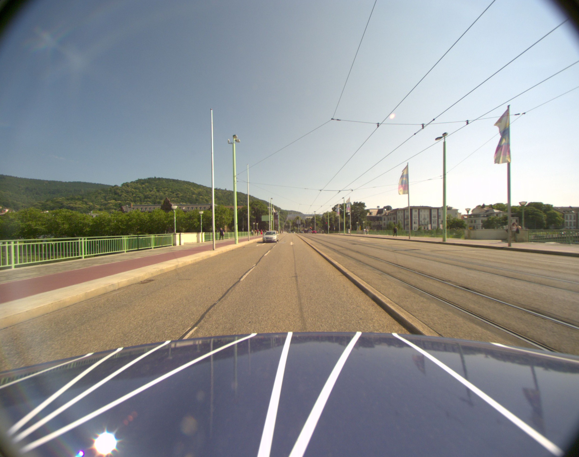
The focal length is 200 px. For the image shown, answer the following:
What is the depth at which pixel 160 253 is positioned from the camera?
13.1m

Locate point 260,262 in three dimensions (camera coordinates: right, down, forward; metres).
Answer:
(-1.56, 1.63, 10.51)

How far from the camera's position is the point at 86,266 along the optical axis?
8.82 m

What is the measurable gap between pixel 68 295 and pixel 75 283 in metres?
1.44

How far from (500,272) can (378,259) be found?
164 inches

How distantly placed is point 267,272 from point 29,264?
9173 mm

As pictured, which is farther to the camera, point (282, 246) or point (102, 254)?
point (282, 246)

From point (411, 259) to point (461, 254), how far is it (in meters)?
5.23

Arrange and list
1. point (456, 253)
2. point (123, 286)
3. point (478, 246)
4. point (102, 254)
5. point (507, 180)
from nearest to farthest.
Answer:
point (123, 286)
point (102, 254)
point (456, 253)
point (507, 180)
point (478, 246)

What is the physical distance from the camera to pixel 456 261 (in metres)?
9.22

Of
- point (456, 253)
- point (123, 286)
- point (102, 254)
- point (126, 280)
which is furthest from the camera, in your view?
point (456, 253)

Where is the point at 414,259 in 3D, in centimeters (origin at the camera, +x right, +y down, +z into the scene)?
(607, 142, 993)

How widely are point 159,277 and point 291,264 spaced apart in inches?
206

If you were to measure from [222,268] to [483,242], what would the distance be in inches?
944

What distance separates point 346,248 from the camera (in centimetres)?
1599

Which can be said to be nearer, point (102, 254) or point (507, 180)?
point (102, 254)

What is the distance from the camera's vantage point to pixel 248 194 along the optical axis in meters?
26.3

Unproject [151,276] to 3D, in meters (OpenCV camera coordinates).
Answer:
(-4.85, 1.58, 7.06)

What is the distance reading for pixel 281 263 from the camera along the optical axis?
32.8 feet

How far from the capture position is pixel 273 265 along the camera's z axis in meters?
9.45

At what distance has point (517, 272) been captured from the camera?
6785 millimetres

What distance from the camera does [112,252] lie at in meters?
11.5
